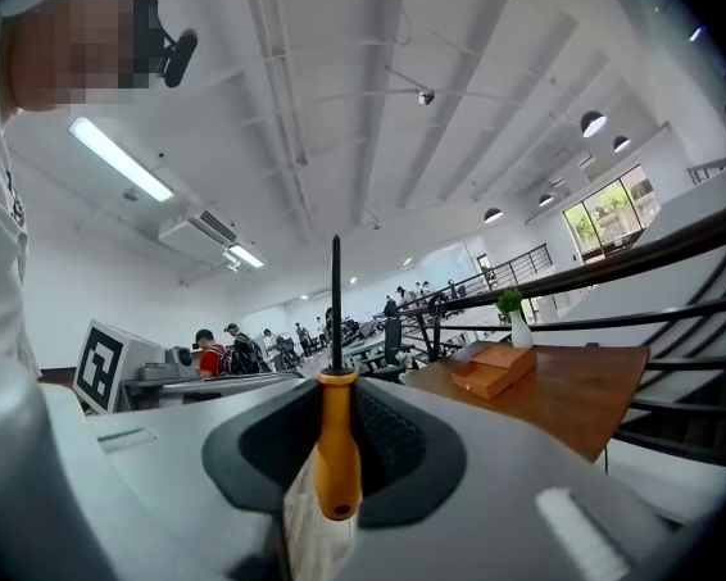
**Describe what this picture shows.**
A gripper holds an upright tool with a dark shaft in a large white-ceilinged room, with a wooden table, dark railings and several people in the background.

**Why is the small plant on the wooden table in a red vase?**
The vase holding the plant is actually white, not red.

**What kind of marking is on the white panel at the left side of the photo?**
It has a bold black-and-white square marker pattern, like a fiducial tag.

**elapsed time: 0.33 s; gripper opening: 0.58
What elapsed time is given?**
0.33 s

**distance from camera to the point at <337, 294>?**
About 0.4 ft.

